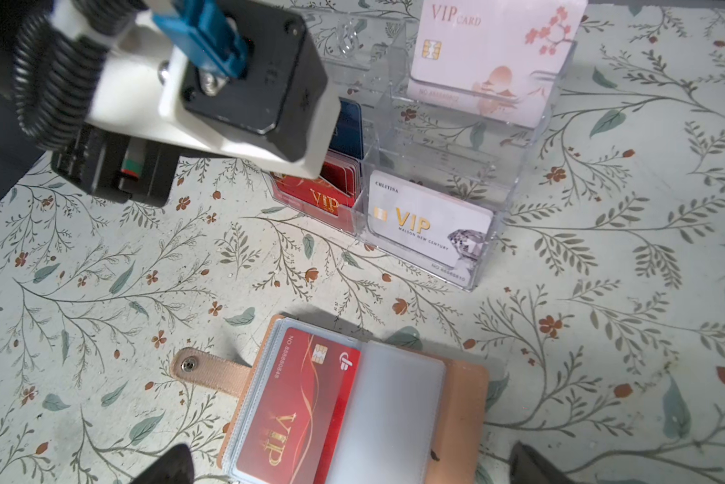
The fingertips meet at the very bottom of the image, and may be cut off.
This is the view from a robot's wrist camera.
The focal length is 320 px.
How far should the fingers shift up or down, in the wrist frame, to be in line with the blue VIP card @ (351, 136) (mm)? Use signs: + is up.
+69

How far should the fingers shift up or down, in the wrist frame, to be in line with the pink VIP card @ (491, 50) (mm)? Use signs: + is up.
+114

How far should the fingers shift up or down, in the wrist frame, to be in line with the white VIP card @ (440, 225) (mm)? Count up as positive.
+22

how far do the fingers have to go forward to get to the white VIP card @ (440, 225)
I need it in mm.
143

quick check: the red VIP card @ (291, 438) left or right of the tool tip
left

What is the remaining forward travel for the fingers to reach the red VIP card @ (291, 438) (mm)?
74

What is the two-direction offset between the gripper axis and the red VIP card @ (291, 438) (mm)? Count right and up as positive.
[-36, -83]

